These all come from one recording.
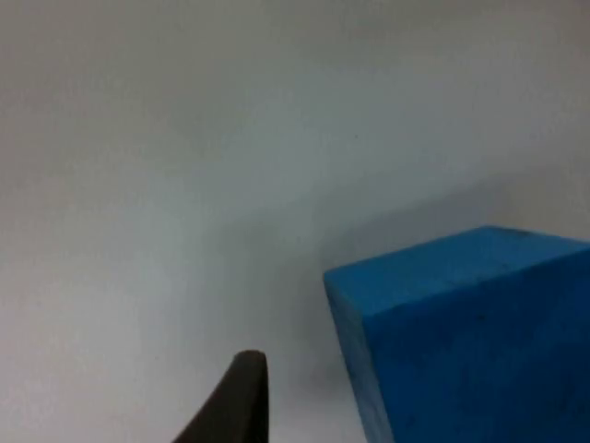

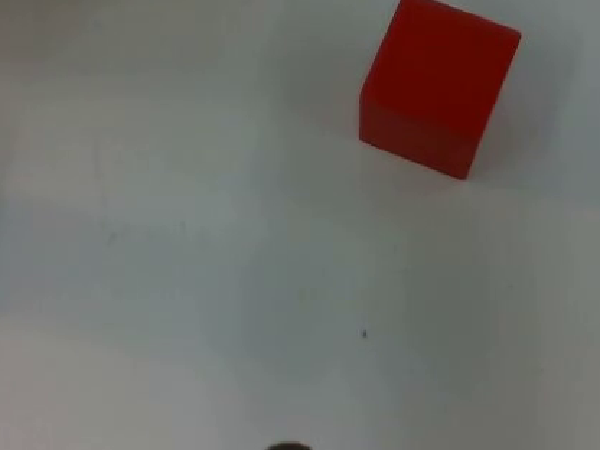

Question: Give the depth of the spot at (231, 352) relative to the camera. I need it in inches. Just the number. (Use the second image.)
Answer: 13.9

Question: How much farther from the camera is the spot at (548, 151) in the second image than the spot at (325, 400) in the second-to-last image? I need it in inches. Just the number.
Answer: 8.6

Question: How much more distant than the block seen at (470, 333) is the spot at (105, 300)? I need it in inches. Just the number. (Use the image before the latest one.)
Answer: 1.5

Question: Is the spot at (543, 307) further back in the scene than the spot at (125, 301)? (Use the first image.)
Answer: no

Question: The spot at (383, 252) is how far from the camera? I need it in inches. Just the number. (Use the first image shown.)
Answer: 6.0

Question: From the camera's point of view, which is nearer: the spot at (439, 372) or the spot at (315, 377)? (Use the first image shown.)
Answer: spot at (439, 372)

